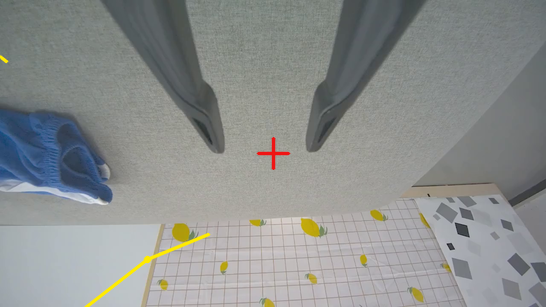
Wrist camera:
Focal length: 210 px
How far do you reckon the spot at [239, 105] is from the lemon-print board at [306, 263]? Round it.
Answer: They're about 32in apart.
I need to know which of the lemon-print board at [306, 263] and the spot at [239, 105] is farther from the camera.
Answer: It's the lemon-print board at [306, 263].
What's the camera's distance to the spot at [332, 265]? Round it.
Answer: About 34in from the camera.
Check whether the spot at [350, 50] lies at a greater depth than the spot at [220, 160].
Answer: no
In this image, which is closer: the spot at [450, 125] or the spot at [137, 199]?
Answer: I'd say the spot at [450, 125].
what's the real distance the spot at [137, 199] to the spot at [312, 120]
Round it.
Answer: Roughly 14in in a straight line.
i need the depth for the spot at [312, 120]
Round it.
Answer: Approximately 4in.
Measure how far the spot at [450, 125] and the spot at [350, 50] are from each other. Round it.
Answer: Best guess: 12in.
